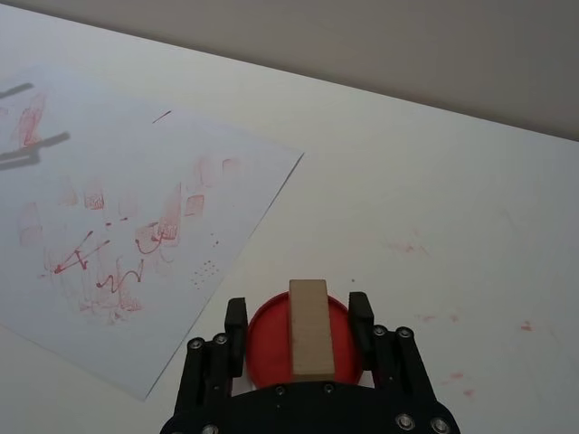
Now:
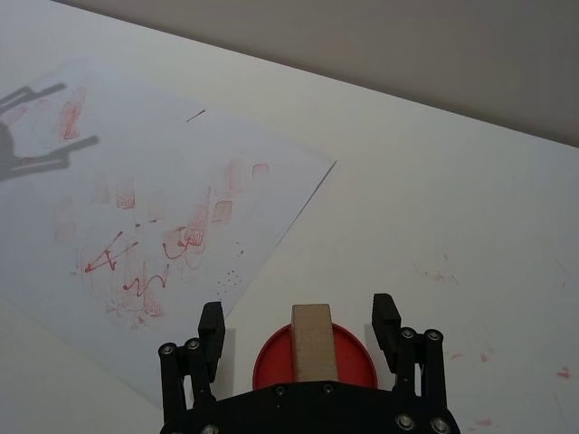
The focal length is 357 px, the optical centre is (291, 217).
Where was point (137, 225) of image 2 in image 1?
[108, 224]
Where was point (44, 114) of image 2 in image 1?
[1, 121]
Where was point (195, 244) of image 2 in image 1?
[169, 238]
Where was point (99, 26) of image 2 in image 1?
[55, 36]
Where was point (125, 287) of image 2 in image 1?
[98, 284]
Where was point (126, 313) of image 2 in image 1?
[101, 310]
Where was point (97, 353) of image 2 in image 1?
[72, 353]
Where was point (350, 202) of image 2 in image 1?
[318, 188]
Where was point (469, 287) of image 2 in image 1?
[435, 259]
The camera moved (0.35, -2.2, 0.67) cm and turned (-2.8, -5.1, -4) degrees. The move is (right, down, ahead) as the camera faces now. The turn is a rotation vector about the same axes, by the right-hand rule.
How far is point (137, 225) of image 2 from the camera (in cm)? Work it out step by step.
Match in image 1: (108, 224)
Lens distortion: small
Corrected for the turn = (108, 224) rotated by (2.8, 5.1, 4) degrees = (147, 195)
Shift in y = 195 - 225 = -30 px
Pixels from centre = 195 - 217 = -22 px
Depth = (focal length * move down - pixels from centre * move ahead) / shift = (357 * (-2.2) - (-22) * 0.67) / (-30) = (-785.4 - (-14.74)) / (-30) = -770.66 / (-30) = 25.7 cm
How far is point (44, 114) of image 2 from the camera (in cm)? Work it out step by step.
Match in image 1: (1, 121)
Lens distortion: small
Corrected for the turn = (1, 121) rotated by (2.8, 5.1, 4) degrees = (54, 91)
Shift in y = 91 - 114 = -23 px
Pixels from centre = 91 - 217 = -126 px
Depth = (focal length * move down - pixels from centre * move ahead) / shift = (357 * (-2.2) - (-126) * 0.67) / (-23) = (-785.4 - (-84.42)) / (-23) = -700.98 / (-23) = 30.5 cm
